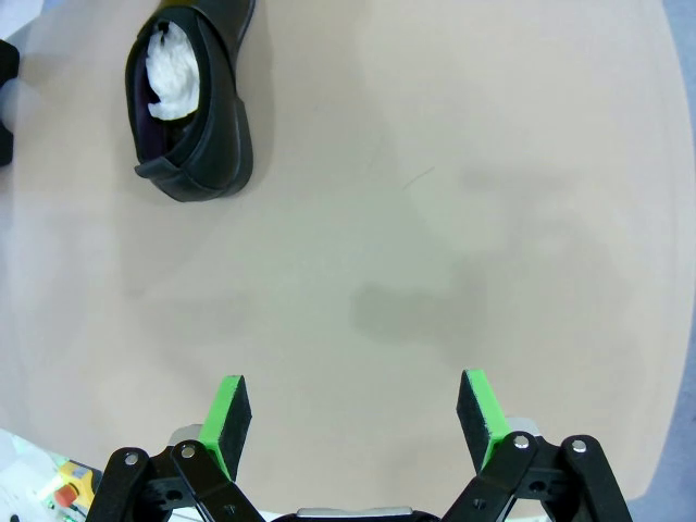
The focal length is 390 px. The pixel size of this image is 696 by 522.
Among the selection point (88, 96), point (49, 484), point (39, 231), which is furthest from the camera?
point (49, 484)

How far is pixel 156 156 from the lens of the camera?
0.24m

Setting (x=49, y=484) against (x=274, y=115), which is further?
(x=49, y=484)

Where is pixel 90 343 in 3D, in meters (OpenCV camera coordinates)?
(-0.272, 0.079, 0.351)

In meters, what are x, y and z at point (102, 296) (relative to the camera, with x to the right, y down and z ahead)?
(-0.244, 0.028, 0.340)

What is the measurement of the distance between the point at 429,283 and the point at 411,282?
0.01 metres

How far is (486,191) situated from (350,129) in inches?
4.34

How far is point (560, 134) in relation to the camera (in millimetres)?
258

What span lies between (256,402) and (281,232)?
15.0 centimetres

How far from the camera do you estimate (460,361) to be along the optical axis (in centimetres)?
29.3

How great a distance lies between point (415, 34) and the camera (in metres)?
0.27

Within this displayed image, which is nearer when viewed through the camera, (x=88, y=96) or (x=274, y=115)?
(x=274, y=115)

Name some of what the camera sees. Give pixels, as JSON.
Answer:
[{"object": "shoe", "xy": [190, 103]}]

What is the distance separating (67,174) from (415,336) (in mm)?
376

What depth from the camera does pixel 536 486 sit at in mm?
83

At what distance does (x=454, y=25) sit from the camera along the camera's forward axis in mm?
259

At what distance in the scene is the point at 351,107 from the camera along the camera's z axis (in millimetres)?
280

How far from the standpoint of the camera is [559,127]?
25.7cm
